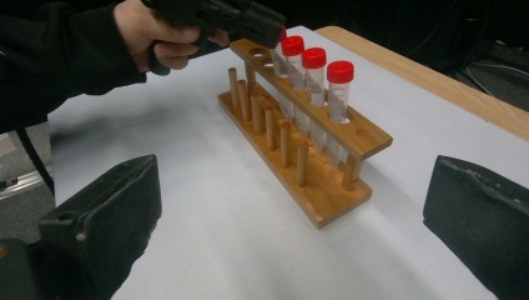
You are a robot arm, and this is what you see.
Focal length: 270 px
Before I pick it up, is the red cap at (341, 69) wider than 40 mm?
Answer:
nope
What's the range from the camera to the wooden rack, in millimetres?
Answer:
273
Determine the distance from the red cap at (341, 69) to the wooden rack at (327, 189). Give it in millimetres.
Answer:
120
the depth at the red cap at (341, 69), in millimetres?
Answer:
209
